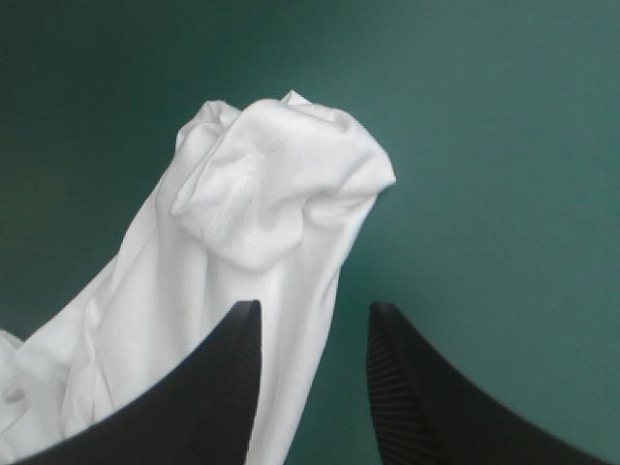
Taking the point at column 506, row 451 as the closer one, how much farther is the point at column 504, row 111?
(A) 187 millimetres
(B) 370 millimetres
(A)
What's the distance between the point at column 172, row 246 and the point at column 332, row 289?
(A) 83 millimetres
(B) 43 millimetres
(A)
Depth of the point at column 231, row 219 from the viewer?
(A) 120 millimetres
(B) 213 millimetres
(B)
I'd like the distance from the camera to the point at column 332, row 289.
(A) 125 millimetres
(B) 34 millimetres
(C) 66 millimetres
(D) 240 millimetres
(D)
